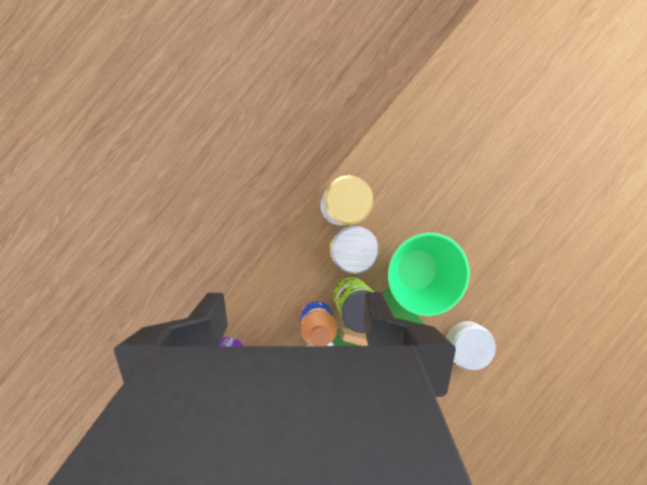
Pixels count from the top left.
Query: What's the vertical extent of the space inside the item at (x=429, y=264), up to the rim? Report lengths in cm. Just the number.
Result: 5.6
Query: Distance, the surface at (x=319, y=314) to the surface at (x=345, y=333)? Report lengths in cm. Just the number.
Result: 8.6
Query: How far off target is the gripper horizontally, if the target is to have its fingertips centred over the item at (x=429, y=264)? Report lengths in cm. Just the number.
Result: 22.3
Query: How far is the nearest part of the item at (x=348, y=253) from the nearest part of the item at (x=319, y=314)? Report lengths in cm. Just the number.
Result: 6.8
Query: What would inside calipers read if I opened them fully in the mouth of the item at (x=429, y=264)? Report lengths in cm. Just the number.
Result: 13.3
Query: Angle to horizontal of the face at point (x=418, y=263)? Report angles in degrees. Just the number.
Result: 0
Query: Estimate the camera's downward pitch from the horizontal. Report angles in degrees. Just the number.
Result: 85
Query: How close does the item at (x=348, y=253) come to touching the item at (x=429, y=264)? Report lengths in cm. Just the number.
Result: 2.8
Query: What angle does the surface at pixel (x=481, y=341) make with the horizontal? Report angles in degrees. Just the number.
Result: 0
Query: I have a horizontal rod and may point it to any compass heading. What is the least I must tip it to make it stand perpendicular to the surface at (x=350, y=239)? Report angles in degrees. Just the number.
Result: 90
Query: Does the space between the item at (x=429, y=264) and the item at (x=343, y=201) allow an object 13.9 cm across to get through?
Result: Nope.
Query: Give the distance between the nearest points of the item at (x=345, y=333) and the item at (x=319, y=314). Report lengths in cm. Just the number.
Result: 2.4
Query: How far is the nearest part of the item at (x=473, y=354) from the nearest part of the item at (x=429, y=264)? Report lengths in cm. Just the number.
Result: 6.7
